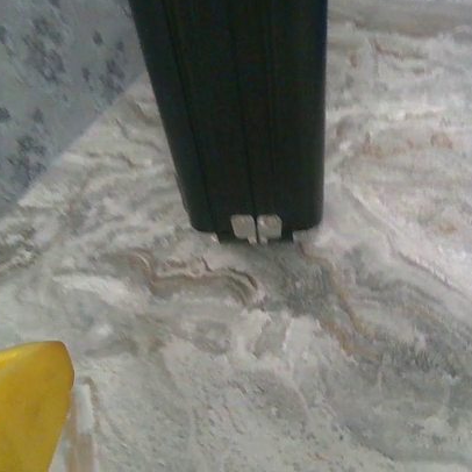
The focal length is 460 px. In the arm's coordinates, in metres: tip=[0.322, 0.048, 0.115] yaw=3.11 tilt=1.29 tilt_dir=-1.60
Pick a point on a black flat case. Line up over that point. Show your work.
Black flat case: pixel (226, 66)
Where the gripper would land: below the picture
Gap right in the picture ≈ -0.023 m
Gap up in the picture ≈ 0.096 m
Picture right, in the arm's axes = (cos(yaw), sin(yaw)) = (cos(3.11), sin(3.11)) = (-1.000, 0.032)
Picture up, in the arm's axes = (-sin(yaw), cos(yaw)) = (-0.032, -1.000)
Move = gap right * picture right + gap up * picture up = -0.023 * (-1.000, 0.032) + 0.096 * (-0.032, -1.000) = (0.020, -0.097) m
Target = tip + move = (0.322, 0.048) + (0.020, -0.097) = (0.342, -0.049) m
Distance to move = sqrt(0.020^2 + (-0.097)^2) = 0.099 m
Lined up already (within 0.02 m)? 0.099 >= 0.02, so no
